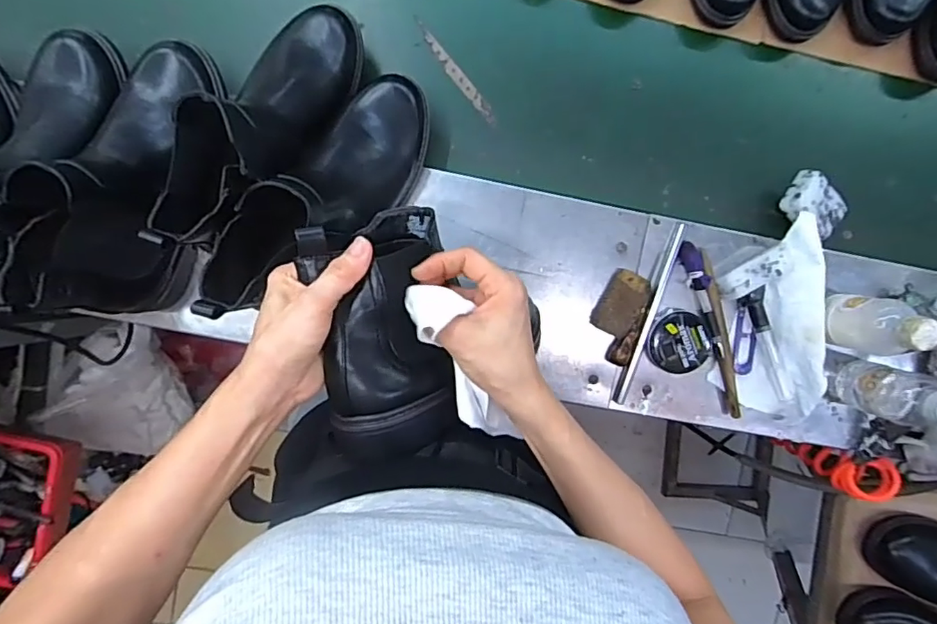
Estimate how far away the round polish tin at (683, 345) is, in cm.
60.7
